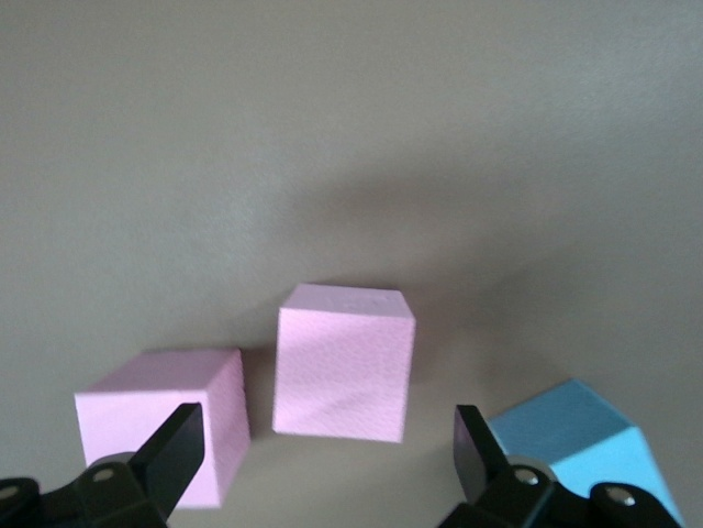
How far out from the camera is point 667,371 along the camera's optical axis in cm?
25.7

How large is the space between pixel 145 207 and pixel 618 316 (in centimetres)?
28.6

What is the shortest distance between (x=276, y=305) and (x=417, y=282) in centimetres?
8.5

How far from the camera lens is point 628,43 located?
232 millimetres

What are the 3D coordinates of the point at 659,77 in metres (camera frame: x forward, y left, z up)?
(0.235, -0.169, 0.106)

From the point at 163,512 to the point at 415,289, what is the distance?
6.66 inches

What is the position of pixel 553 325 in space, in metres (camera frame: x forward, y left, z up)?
(0.254, -0.119, -0.034)

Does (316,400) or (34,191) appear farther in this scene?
(34,191)

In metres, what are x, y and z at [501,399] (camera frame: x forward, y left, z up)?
(0.260, -0.090, -0.080)

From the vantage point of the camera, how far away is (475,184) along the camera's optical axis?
0.243 m

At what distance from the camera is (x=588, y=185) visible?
0.243 meters

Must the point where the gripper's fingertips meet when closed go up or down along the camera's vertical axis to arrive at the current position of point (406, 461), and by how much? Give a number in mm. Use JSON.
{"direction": "down", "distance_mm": 58}

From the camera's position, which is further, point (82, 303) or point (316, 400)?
point (82, 303)

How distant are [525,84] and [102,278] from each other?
0.880 ft

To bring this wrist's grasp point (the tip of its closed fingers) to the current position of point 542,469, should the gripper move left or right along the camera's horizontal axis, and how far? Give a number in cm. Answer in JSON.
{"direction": "right", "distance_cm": 6.2}

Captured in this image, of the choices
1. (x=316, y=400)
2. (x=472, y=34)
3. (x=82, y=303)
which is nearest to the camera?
(x=316, y=400)

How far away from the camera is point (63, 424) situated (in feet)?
0.862

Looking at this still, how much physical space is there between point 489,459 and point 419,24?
219 millimetres

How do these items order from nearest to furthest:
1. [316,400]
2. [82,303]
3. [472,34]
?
[316,400] < [472,34] < [82,303]

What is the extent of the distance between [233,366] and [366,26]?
202 millimetres

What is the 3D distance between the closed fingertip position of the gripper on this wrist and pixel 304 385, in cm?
3.6

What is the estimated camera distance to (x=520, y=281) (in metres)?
0.250

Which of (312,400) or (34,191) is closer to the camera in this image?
(312,400)

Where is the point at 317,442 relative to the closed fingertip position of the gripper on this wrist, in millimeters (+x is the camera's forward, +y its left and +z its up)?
(100, 13, -46)

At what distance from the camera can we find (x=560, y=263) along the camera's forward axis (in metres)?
0.249

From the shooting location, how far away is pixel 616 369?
0.257 metres

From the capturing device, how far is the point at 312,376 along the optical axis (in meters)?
0.196
